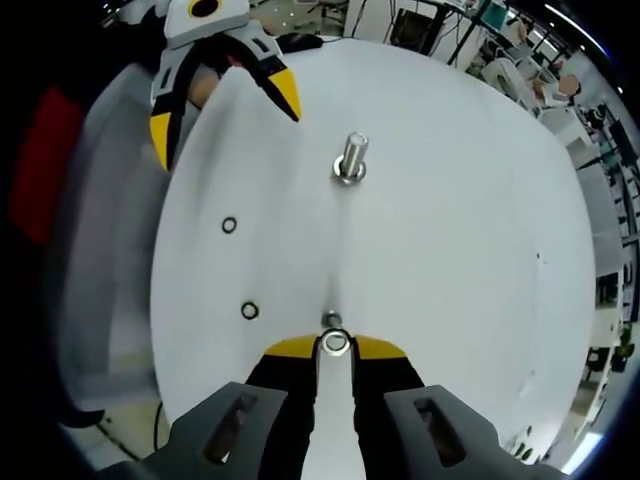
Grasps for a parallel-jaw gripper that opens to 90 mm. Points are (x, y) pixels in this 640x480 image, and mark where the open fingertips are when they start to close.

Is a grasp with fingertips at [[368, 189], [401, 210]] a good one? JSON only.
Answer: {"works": false, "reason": "misses"}

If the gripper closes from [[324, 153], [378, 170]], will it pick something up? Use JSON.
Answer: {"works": true}

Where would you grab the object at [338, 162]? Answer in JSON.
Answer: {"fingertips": [[332, 152], [372, 164]]}

